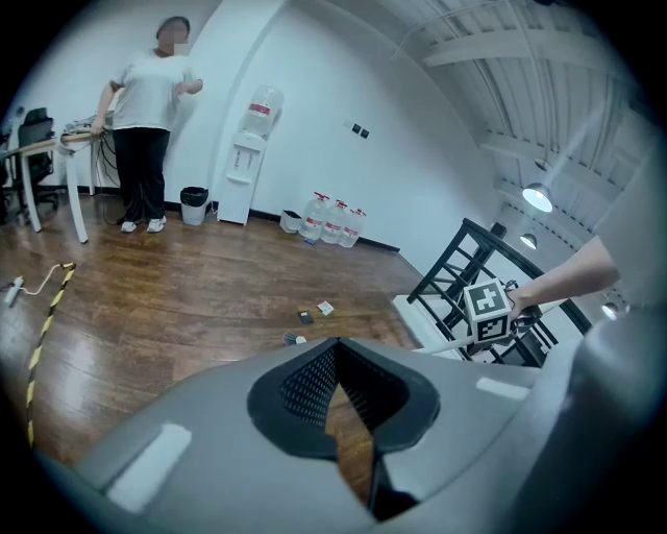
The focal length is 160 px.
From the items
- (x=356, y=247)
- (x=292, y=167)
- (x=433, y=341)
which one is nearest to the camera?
(x=433, y=341)

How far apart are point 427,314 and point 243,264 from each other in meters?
1.634

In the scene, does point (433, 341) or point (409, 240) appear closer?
point (433, 341)

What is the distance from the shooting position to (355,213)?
196.4cm

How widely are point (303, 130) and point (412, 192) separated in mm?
1828

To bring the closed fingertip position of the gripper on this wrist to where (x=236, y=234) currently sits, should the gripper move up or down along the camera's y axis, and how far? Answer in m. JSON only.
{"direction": "up", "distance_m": 0.318}

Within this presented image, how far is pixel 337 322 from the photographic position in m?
0.993

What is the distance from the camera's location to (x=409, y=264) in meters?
2.757

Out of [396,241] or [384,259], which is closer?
[384,259]

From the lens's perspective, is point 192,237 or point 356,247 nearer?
point 192,237

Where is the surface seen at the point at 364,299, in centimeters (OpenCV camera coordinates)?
(24.1, 32.0, 132.2)

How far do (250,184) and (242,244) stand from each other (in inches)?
22.57

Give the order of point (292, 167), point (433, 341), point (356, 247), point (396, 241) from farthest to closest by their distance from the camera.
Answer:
1. point (396, 241)
2. point (356, 247)
3. point (292, 167)
4. point (433, 341)

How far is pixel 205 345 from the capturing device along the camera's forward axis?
21.04 inches

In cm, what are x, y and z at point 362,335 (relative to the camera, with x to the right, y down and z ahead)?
(17.3, 48.5, 98.6)

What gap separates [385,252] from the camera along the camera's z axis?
2.667 meters

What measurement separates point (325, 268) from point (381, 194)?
4.744 ft

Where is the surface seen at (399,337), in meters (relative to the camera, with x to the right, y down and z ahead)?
(0.489, 0.577, 1.100)

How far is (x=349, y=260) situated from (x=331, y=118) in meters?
1.624

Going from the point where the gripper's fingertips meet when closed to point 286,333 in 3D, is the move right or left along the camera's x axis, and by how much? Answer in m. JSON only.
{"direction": "left", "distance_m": 0.278}

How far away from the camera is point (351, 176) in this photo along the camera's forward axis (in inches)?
72.44

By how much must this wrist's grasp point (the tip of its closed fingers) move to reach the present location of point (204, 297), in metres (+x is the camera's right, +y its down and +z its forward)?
(-0.729, 0.140, 0.598)

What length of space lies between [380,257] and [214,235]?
2.148 meters

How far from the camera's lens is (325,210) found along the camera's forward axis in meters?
1.776

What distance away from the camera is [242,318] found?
2.405ft

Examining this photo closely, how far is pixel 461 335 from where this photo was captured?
3.458 meters

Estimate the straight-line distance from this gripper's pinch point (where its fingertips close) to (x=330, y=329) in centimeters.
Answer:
89.9
